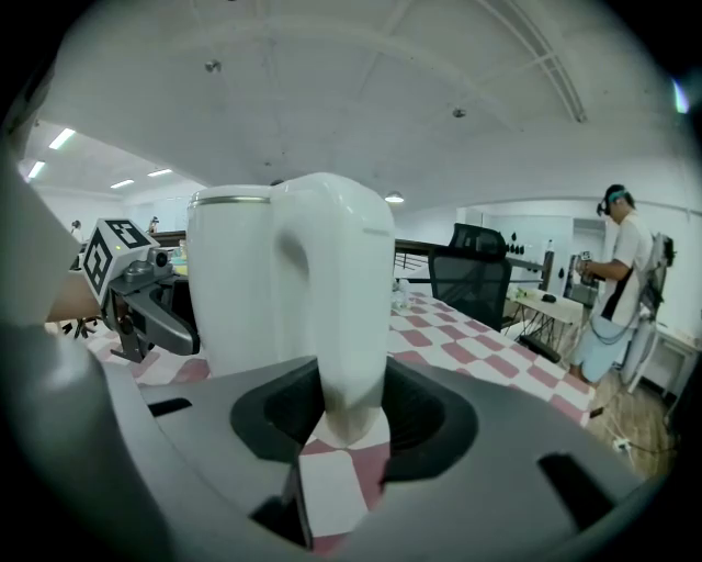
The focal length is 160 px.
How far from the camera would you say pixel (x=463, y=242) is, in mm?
Close to 754 millimeters.

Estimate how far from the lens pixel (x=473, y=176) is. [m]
Depth: 2.757 meters.

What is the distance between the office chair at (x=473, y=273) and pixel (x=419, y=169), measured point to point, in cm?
Roughly 465.3 centimeters.

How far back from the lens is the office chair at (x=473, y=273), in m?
Roughly 0.757 meters.

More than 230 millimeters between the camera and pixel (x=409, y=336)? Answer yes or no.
yes

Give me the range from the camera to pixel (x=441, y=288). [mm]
760 millimeters from the camera.

